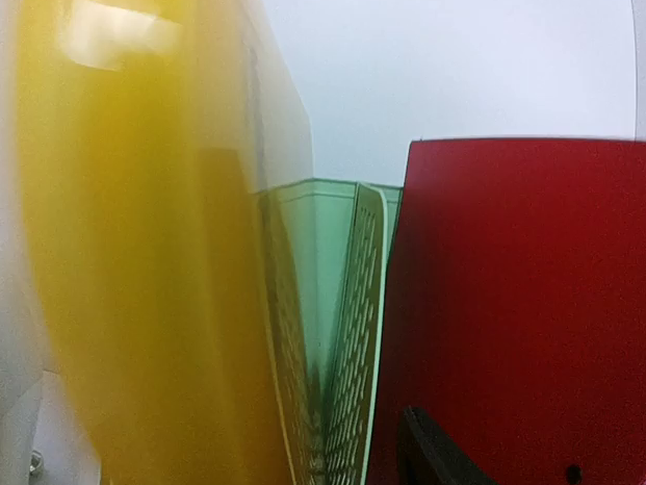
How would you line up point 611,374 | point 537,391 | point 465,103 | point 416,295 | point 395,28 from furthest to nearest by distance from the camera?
point 465,103
point 395,28
point 416,295
point 537,391
point 611,374

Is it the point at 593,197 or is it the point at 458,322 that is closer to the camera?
the point at 593,197

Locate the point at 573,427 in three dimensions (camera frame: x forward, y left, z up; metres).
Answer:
(0.091, -0.087, -0.063)

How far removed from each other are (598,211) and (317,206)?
0.680 ft

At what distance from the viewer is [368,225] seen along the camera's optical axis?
9.12 inches

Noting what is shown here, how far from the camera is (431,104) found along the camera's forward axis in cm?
35.4

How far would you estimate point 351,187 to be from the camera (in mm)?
274

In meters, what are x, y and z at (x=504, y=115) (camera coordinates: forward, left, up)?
(0.363, -0.211, 0.148)

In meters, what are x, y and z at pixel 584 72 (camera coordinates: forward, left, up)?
(0.357, -0.354, 0.229)

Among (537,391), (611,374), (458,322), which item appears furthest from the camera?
(458,322)

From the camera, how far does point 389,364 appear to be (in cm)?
25.4

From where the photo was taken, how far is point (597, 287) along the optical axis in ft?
0.303

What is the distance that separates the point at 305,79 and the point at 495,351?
30.3 centimetres

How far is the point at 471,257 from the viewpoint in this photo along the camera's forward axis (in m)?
0.168

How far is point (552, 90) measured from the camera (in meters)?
0.360

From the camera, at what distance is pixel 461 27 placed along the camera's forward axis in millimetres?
334

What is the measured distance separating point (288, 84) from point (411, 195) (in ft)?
0.589

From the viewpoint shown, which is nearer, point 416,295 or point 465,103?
point 416,295

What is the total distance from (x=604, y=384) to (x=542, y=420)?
0.032 m

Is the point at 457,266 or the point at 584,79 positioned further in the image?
the point at 584,79

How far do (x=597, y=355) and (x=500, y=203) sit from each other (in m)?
0.080

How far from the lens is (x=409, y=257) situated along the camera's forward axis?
24.4cm

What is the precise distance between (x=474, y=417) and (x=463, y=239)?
3.54 inches
